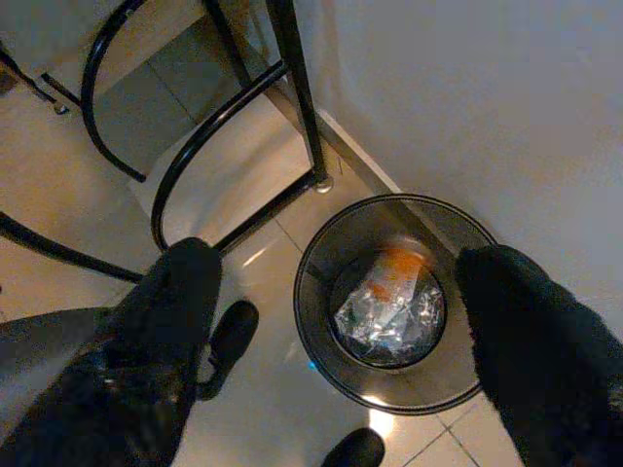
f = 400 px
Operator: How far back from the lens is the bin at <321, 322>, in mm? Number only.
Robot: 588
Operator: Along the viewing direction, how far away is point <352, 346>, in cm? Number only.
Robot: 61.7
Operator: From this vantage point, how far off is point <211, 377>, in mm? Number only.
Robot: 660
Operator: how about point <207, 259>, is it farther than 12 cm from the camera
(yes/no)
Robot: no
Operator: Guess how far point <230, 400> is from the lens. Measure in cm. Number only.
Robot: 65.6
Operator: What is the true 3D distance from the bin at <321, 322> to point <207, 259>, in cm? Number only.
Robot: 51.5
